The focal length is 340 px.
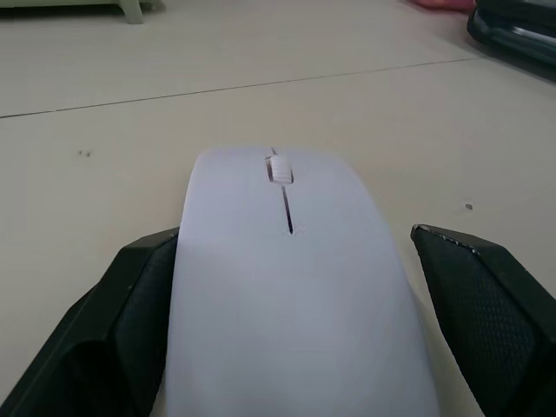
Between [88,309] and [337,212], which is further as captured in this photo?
[337,212]

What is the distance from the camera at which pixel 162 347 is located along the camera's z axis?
7.6cm

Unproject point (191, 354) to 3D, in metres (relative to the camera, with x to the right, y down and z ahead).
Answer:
(-0.017, 0.029, 0.068)

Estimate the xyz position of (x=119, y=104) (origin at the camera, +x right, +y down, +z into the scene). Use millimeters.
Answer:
(-83, -54, 180)

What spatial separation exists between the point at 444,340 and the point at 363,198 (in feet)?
0.15

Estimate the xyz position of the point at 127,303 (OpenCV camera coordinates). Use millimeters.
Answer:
(-27, 18, 62)

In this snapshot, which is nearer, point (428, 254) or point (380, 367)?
point (380, 367)

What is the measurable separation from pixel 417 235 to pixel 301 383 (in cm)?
6.0

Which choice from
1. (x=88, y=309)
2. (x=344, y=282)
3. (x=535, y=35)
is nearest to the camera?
(x=88, y=309)

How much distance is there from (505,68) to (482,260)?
27.4 cm

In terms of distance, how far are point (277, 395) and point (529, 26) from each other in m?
0.32

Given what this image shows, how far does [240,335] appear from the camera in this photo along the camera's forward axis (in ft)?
0.23

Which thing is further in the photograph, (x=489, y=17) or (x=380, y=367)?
(x=489, y=17)

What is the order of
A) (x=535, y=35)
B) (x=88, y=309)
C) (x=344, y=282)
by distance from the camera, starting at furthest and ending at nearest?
(x=535, y=35), (x=344, y=282), (x=88, y=309)

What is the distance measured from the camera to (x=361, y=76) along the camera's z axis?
0.23 meters

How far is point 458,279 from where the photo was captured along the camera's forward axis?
0.260 ft

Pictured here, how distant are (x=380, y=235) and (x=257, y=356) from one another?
1.88 inches

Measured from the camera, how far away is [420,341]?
7.5 centimetres

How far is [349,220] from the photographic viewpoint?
0.323 ft

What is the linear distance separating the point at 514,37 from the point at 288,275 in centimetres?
30.0

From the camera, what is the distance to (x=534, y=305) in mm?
61

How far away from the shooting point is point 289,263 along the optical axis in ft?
0.27

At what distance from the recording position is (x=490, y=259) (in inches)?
2.81
